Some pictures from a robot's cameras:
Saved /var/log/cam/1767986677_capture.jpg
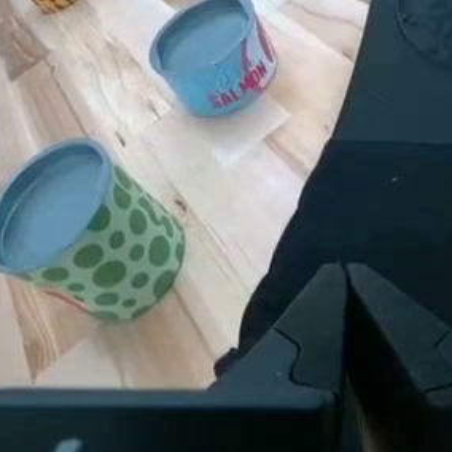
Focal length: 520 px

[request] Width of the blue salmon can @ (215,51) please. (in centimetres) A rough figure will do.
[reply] 6 cm
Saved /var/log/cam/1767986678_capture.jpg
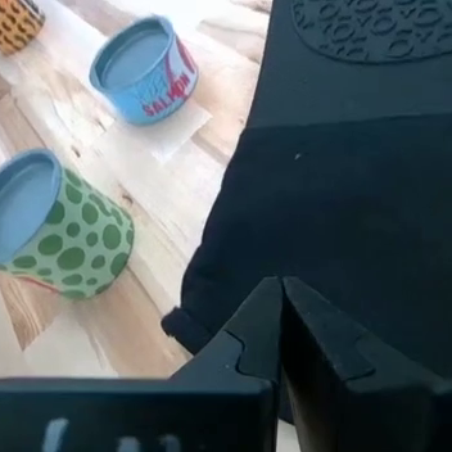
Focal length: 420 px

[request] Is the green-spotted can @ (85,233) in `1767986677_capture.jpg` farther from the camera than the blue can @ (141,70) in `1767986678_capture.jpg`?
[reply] no
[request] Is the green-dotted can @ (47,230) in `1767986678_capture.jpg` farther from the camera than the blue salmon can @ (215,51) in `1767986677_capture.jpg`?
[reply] no
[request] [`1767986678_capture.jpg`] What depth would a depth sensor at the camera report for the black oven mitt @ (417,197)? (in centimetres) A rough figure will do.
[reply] 16 cm
